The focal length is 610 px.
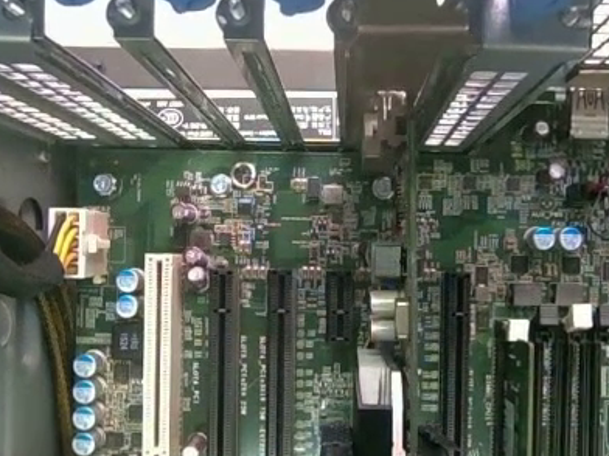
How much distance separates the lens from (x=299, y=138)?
0.689 feet

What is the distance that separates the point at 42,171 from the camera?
0.219m

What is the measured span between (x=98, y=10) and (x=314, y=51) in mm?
41

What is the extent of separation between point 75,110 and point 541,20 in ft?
0.409

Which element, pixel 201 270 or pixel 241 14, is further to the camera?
pixel 201 270

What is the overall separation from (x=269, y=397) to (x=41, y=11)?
0.481 ft

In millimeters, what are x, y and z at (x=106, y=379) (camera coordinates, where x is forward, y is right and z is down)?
(221, -70, 54)

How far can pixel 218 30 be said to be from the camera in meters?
0.118

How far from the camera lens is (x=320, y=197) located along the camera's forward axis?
0.222 m

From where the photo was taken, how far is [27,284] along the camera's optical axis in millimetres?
174

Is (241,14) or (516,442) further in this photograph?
(516,442)

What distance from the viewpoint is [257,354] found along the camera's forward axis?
220 millimetres

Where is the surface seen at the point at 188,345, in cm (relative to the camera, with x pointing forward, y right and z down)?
(22.1, -4.1, 4.2)

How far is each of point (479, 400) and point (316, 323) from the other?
65 millimetres

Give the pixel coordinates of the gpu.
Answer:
(386, 310)

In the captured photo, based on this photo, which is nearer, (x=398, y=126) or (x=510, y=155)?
(x=398, y=126)

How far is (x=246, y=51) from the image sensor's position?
0.123 m

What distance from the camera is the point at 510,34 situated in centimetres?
11.1
